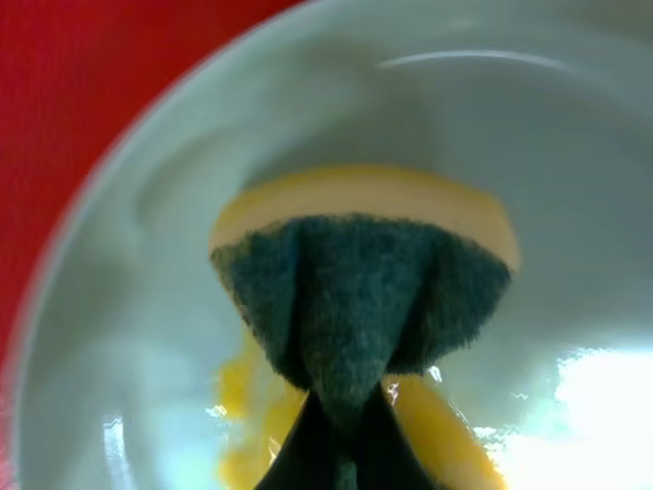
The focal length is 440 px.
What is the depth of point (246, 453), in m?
0.108
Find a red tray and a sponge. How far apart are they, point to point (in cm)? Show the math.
Red tray: at (40, 72), depth ≈ 8.8 cm
Sponge: at (366, 251), depth ≈ 9.2 cm
Difference in the image plane ≈ 7.5 cm
Depth difference = 9.2 - 8.8 = 0.4 cm
Distance = √(difference in the image plane² + depth difference²) = √(7.5² + 0.4²) = 7.5 cm
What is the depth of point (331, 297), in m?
0.088
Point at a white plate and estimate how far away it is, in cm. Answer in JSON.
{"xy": [589, 106], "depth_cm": 9.9}
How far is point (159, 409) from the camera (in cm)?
10.4
